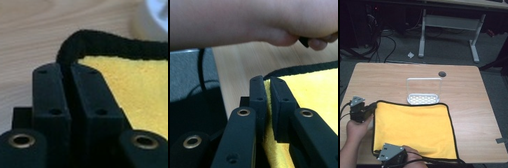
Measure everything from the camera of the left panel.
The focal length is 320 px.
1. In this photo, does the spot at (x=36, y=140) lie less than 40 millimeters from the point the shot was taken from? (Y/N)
N
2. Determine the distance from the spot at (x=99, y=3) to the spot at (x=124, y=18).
Approx. 23 millimeters
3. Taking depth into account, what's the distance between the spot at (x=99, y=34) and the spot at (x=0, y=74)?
Approx. 65 millimeters
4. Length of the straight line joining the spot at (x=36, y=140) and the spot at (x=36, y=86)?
Approx. 24 millimeters
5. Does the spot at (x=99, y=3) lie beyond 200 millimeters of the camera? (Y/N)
Y
